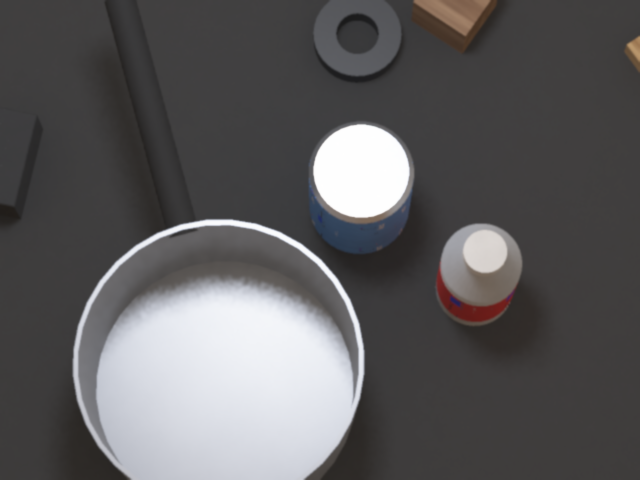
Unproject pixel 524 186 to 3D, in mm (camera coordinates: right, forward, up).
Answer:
(153, 1852, 40)

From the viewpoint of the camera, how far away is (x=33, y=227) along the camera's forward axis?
1.846m

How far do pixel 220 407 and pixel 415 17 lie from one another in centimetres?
32.8

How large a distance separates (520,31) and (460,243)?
22.1cm

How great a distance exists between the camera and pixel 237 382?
1.817 m

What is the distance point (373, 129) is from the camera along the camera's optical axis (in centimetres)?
174.8

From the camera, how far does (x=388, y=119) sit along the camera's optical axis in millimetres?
1863

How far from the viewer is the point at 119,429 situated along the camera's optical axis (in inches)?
71.23

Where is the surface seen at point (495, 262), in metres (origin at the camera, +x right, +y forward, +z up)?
(0.121, 1.707, -0.015)

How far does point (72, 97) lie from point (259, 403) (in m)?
0.273

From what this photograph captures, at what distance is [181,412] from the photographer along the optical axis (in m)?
1.812

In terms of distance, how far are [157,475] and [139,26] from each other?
1.073 ft

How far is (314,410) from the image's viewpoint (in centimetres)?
181.2

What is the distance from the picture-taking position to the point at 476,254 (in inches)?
67.24

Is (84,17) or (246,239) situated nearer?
(246,239)
